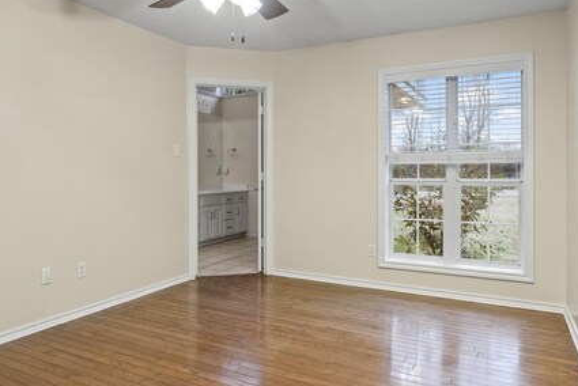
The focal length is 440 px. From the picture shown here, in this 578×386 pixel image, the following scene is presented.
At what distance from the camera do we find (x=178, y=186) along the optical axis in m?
4.57

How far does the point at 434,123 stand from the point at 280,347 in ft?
8.56

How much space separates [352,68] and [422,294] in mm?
2342

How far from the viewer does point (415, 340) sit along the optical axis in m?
3.16

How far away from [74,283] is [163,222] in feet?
3.63

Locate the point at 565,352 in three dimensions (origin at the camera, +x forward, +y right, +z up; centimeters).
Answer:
(300, 178, -103)

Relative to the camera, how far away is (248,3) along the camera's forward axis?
95.7 inches

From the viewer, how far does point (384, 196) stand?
4.45 meters

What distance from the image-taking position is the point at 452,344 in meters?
3.11

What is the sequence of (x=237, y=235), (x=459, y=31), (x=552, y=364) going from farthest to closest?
1. (x=237, y=235)
2. (x=459, y=31)
3. (x=552, y=364)

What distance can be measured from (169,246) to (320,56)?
8.44 feet

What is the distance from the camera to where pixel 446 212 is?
4288 mm

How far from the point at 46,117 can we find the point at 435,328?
3350 millimetres

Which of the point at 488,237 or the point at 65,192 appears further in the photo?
the point at 488,237

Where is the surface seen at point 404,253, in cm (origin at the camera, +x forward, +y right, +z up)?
(450, 115, -60)

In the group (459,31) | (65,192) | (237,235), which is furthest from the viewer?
(237,235)

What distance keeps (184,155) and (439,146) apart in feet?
8.53

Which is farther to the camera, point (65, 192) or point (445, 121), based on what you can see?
point (445, 121)

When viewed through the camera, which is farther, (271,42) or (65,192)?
(271,42)

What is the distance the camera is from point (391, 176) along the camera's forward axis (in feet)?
14.8

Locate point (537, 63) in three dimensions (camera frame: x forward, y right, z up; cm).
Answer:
(381, 210, 111)

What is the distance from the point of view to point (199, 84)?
185 inches

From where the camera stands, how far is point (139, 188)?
4080 millimetres
